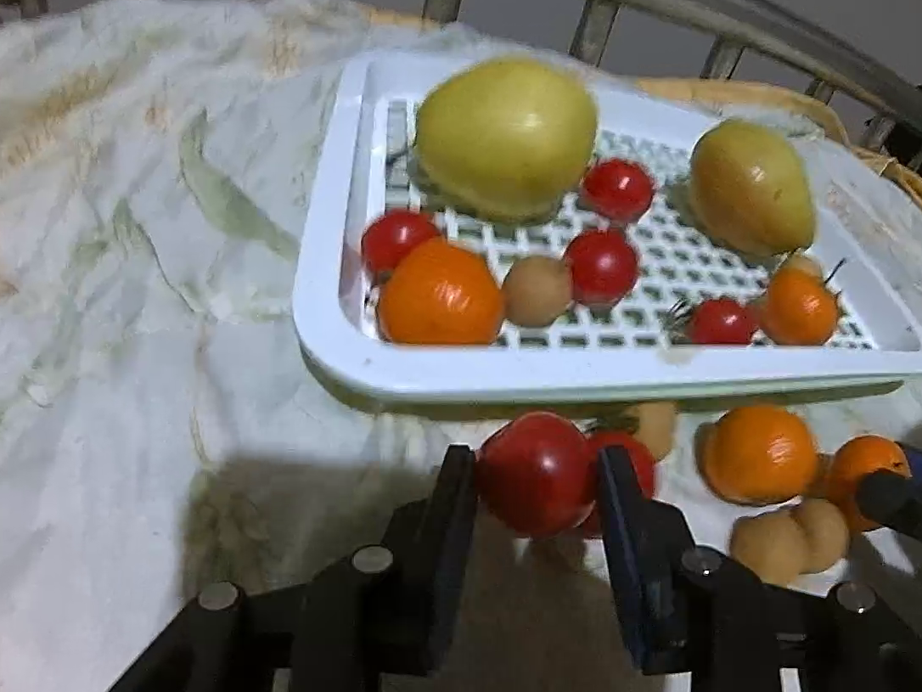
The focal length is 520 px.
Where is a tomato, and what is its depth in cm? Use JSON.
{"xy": [535, 482], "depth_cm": 11.4}
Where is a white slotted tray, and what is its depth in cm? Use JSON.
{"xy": [620, 356], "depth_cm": 15.6}
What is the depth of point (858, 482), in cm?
15.1
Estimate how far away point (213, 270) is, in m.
0.168
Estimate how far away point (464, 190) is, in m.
0.209
